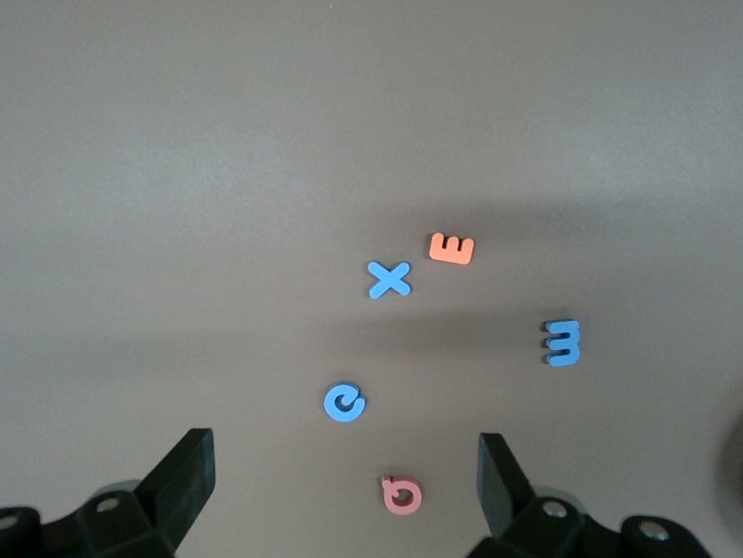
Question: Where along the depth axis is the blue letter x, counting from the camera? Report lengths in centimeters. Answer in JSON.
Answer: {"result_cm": 35}

